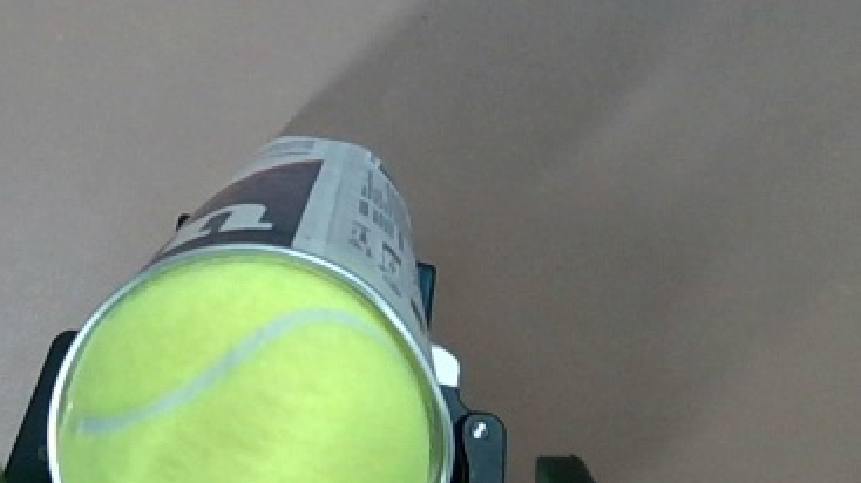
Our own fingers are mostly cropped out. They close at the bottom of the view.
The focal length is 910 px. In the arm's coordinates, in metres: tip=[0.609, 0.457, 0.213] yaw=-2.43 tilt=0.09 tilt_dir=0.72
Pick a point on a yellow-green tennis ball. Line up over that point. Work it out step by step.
Yellow-green tennis ball: at (247, 449)
Where the gripper would land: (274, 477)
Gap right in the image ≈ -0.004 m
Gap up in the image ≈ 0.007 m
Image right, in the arm's axes = (cos(yaw), sin(yaw)) = (cos(-2.43), sin(-2.43)) = (-0.757, -0.653)
Image up, in the arm's axes = (-sin(yaw), cos(yaw)) = (0.653, -0.757)
Move = gap right × image right + gap up × image up = -0.004 × (-0.757, -0.653) + 0.007 × (0.653, -0.757) = (0.008, -0.003) m
Target = tip + move = (0.609, 0.457) + (0.008, -0.003) = (0.617, 0.454) m
Distance to move = √(0.008² + (-0.003)²) = 0.009 m
Lined up before the move (within 0.02 m)? 0.009 < 0.02, so yes
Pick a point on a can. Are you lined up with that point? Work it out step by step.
Can: at (315, 226)
Where the gripper would land: (274, 477)
Gap right in the image ≈ 0.005 m
Gap up in the image ≈ 0.041 m
Image right, in the arm's axes = (cos(yaw), sin(yaw)) = (cos(-2.43), sin(-2.43)) = (-0.757, -0.653)
Image up, in the arm's axes = (-sin(yaw), cos(yaw)) = (0.653, -0.757)
Move = gap right × image right + gap up × image up = 0.005 × (-0.757, -0.653) + 0.041 × (0.653, -0.757) = (0.023, -0.034) m
Target = tip + move = (0.609, 0.457) + (0.023, -0.034) = (0.632, 0.423) m
Distance to move = √(0.023² + (-0.034)²) = 0.041 m
Lined up (within 0.02 m)? 0.041 ≥ 0.02, so no
